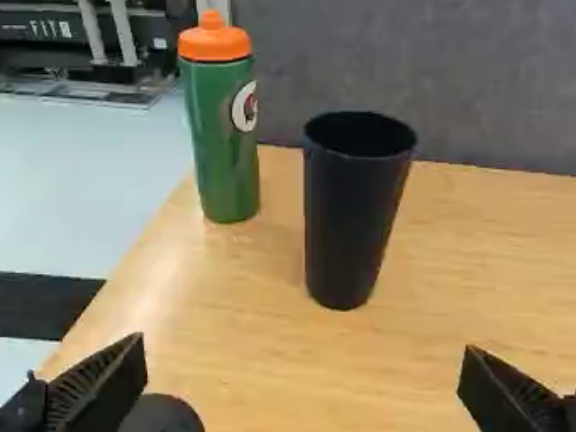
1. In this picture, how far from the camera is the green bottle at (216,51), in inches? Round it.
15 inches
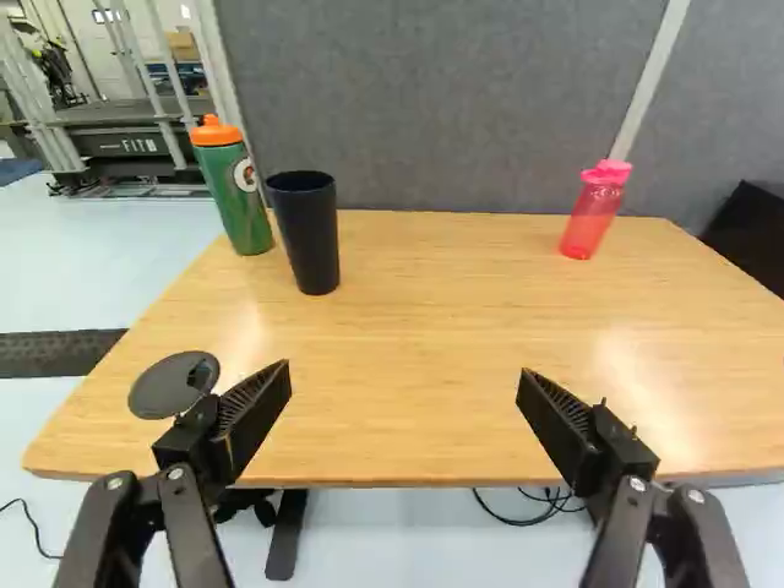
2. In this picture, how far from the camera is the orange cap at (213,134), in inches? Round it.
17 inches
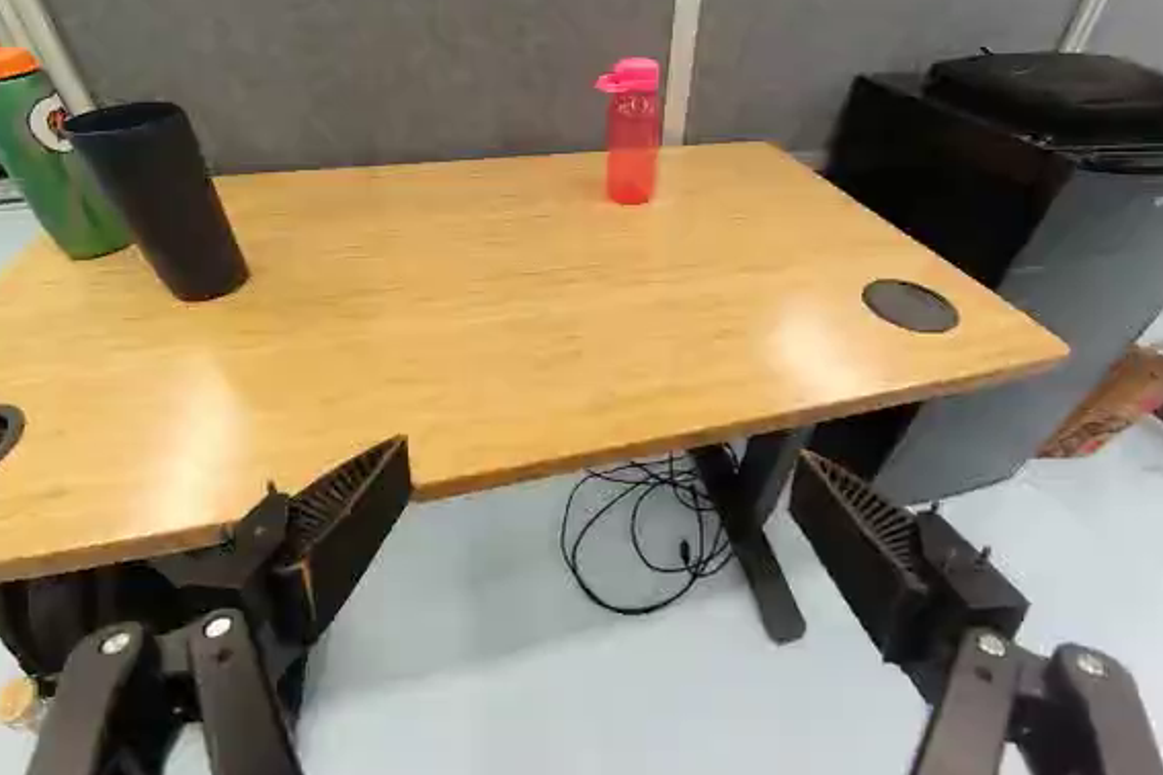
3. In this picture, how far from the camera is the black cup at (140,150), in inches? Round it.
16 inches
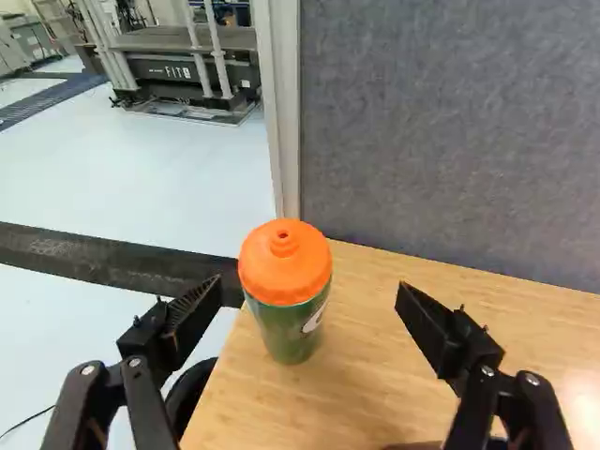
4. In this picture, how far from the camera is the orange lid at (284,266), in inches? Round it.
6 inches
